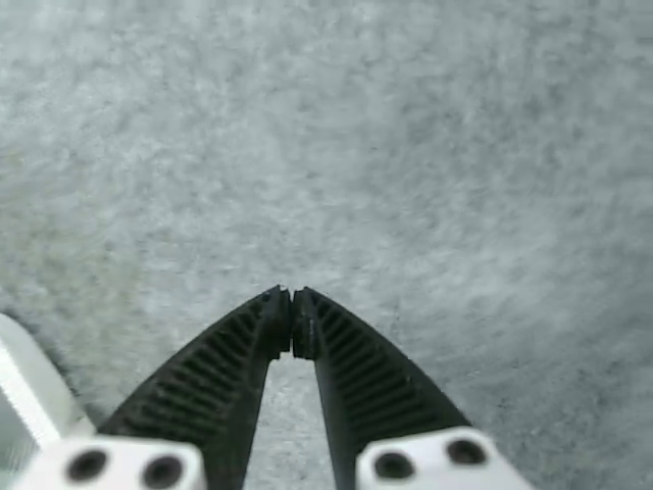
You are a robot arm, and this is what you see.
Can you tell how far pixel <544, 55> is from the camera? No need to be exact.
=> About 6 in
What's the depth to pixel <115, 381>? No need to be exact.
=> About 7 in
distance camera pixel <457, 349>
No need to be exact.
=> About 7 in
